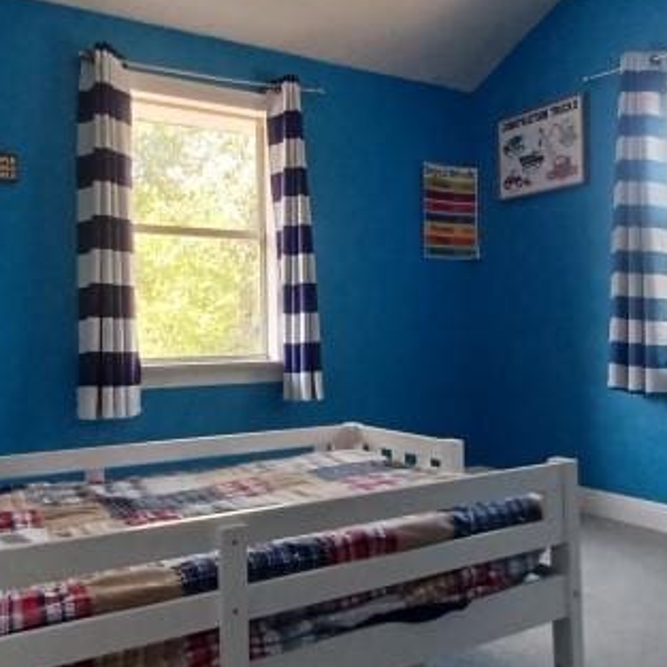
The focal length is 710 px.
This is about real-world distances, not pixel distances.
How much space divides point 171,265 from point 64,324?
572mm

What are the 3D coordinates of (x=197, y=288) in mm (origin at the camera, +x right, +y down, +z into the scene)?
(-645, -215, 3313)

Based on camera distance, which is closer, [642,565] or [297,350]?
[642,565]

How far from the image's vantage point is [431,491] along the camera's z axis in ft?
5.17

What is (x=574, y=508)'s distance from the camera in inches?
70.5

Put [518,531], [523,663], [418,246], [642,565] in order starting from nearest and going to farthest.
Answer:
[518,531] → [523,663] → [642,565] → [418,246]

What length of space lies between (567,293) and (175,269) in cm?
195

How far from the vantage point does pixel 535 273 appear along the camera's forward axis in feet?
12.3

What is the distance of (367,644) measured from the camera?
1.48m

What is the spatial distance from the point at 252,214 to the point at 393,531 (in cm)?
224

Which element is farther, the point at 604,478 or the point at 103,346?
the point at 604,478

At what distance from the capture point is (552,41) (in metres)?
3.62

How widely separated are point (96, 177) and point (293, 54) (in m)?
1.24

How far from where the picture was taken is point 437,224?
13.0ft

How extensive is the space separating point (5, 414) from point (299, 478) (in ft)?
4.54

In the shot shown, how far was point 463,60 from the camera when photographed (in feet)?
12.6

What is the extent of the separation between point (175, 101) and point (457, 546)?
7.95ft

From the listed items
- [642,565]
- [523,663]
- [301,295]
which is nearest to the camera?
[523,663]

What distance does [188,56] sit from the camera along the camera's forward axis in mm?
3173

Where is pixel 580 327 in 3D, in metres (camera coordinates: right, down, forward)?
(1.23, -0.04, 3.55)

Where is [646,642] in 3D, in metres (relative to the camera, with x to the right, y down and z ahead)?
(0.92, 0.91, 2.13)

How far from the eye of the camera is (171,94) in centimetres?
314

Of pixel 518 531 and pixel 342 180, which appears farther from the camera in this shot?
pixel 342 180
